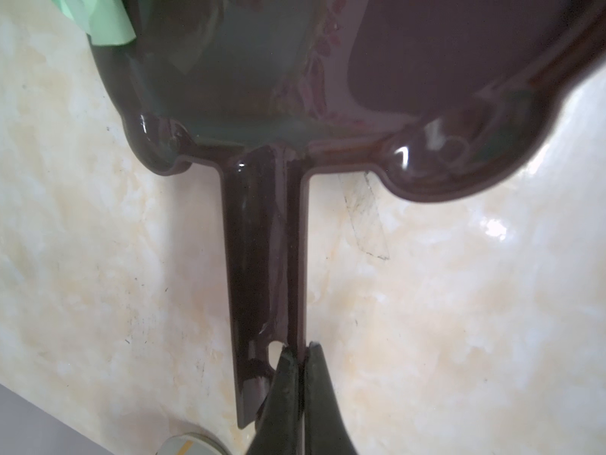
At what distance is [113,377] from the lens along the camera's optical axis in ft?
0.654

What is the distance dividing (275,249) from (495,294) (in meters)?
0.091

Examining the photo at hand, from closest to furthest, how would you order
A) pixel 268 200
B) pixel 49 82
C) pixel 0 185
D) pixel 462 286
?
pixel 268 200 < pixel 462 286 < pixel 49 82 < pixel 0 185

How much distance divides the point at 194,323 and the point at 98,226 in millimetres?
81

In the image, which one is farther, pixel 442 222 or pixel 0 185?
pixel 0 185

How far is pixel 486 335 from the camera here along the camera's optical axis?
11.2cm

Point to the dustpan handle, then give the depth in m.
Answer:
[264, 256], 0.090 m

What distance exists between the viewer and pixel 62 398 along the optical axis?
233mm

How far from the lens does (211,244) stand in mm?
135

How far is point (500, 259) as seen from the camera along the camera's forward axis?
0.101 meters

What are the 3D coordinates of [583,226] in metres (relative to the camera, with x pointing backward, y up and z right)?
(-0.091, 0.000, 0.097)

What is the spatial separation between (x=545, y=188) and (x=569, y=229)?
0.056ft

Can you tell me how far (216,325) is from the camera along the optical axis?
0.500 ft

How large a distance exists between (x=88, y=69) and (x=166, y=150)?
0.080 metres

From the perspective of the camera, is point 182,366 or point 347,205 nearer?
point 347,205

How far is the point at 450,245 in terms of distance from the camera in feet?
0.341

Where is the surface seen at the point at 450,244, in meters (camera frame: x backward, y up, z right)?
(-0.104, -0.006, 0.059)

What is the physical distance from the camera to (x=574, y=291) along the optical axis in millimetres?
98
